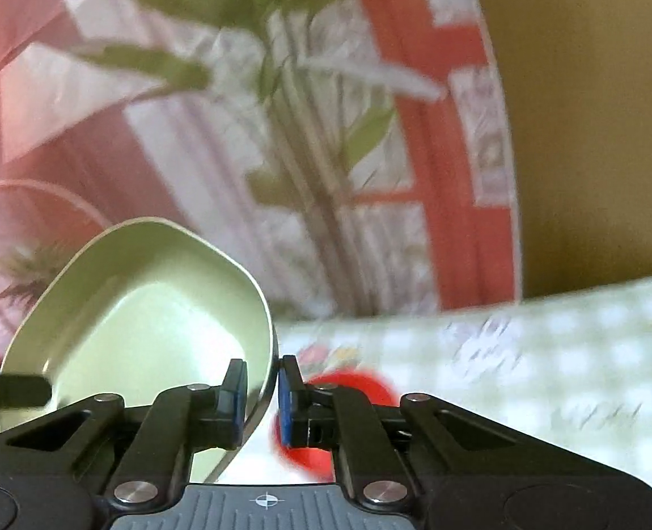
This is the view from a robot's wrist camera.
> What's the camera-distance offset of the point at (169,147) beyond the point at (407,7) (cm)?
11.5cm.
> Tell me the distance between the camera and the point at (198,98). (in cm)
40.9cm.
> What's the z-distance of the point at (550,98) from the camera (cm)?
36.9cm.
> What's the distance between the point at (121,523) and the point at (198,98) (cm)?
43.4cm.
